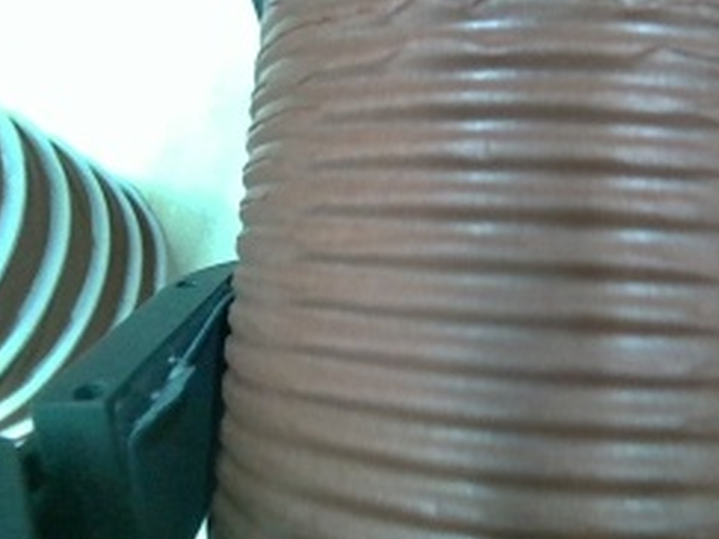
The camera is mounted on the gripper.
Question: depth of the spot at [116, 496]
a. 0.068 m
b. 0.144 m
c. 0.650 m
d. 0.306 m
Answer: a

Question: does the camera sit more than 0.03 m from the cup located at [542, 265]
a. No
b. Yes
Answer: b

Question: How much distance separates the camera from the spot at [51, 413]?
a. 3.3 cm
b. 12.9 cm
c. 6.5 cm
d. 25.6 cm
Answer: c

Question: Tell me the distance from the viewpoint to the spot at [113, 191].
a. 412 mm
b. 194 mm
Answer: b

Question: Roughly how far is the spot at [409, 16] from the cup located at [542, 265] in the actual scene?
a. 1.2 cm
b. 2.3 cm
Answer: b

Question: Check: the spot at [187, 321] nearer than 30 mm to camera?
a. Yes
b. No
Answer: b

